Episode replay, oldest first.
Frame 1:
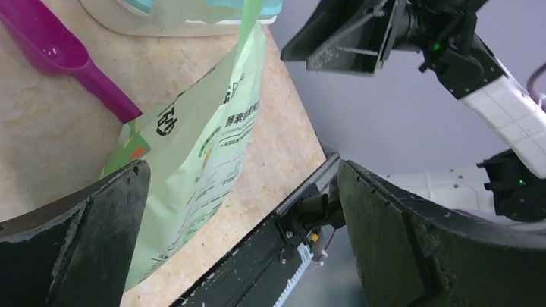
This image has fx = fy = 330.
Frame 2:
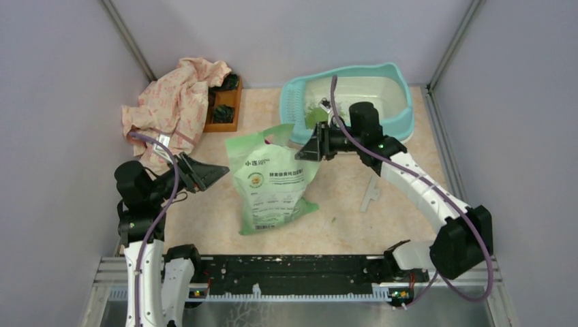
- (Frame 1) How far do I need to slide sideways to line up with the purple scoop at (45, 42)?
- left: 22.9 cm
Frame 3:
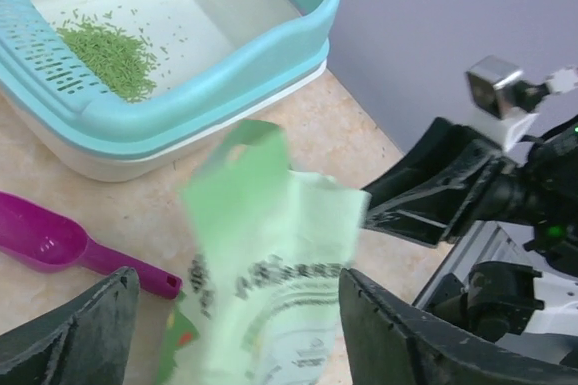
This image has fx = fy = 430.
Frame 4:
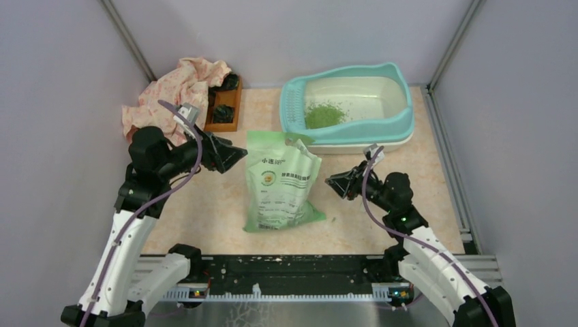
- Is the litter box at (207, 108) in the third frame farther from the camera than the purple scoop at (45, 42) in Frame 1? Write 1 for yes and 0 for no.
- 1
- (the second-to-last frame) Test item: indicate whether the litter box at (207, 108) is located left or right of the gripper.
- left
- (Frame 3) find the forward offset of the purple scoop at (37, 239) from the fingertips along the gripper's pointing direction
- 18.4 cm
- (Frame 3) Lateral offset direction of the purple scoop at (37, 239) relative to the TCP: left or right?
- left
